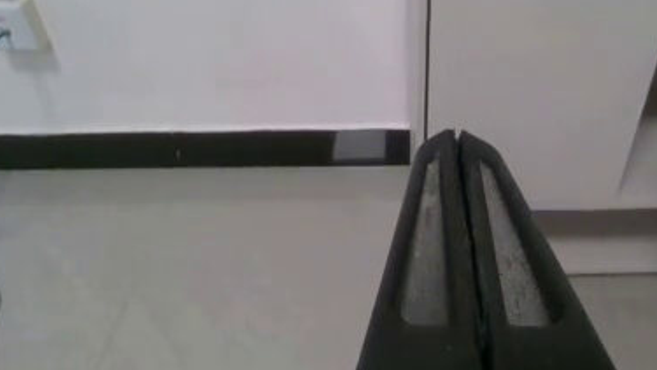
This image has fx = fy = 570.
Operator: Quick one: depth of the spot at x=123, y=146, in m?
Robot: 0.891
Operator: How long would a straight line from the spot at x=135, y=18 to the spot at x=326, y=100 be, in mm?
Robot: 268
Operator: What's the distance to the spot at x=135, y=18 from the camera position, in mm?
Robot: 774
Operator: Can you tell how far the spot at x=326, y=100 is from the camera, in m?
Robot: 0.827
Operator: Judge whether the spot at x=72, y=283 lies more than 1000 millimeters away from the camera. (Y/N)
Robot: N
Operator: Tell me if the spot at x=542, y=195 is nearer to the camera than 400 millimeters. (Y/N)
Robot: N
